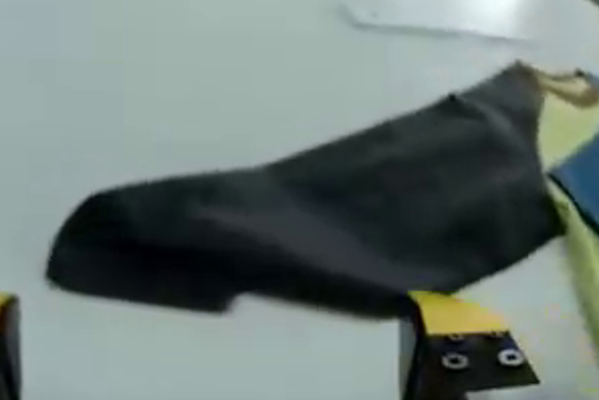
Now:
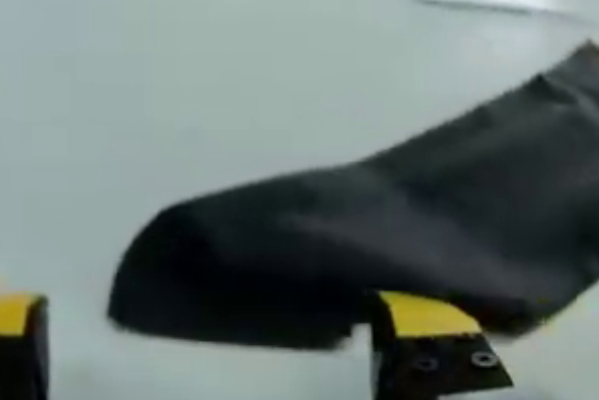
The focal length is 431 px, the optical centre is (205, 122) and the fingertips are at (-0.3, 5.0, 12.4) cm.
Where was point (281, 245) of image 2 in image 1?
[188, 231]
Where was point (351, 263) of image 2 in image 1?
[250, 250]
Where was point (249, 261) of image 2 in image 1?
[162, 243]
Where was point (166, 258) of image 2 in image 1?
[91, 235]
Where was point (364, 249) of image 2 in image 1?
[261, 239]
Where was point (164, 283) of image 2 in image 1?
[91, 257]
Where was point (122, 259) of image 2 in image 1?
[57, 235]
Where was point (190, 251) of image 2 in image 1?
[111, 230]
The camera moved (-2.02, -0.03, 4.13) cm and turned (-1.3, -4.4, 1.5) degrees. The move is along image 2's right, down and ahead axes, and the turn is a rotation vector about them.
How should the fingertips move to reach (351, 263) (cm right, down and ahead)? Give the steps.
Same point in image 1: (250, 250)
Lens distortion: too large to triangulate
Depth by eye ≈ 14.1 cm
Right of the camera ≈ 5.2 cm
Down from the camera ≈ 5.0 cm
From the fingertips = (right, down, depth) - fingertips = (5.2, 5.0, 14.1) - (-0.3, 5.0, 12.4) = (5.5, 0.0, 1.7) cm
Between the fingers? no
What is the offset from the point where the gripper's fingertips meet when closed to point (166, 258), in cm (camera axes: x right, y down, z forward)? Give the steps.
Same point in image 1: (91, 235)
Lens distortion: too large to triangulate
Depth by eye ≈ 14.2 cm
Right of the camera ≈ -1.3 cm
Down from the camera ≈ 4.7 cm
From the fingertips = (right, down, depth) - fingertips = (-1.3, 4.7, 14.2) - (-0.3, 5.0, 12.4) = (-1.0, -0.3, 1.8) cm
Between the fingers? no
